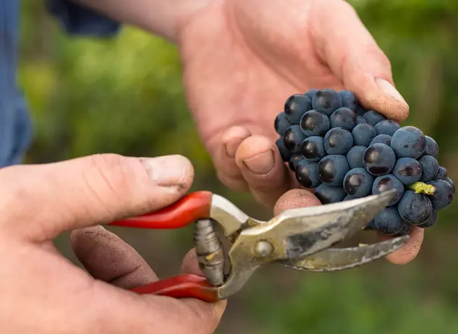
* **the dark blue grape at [414, 207] camera depth:** 429 mm.
* **further back: the spot at [399, 105] or the shear spring:** The spot at [399, 105].
* **distance camera to the red rubber grip at [173, 213]:** 392 mm.
* **estimated depth of the pruning shears:** 402 mm.
* **Distance (the red rubber grip at [173, 213], the pruning shears at [263, 242]):** 48 mm.
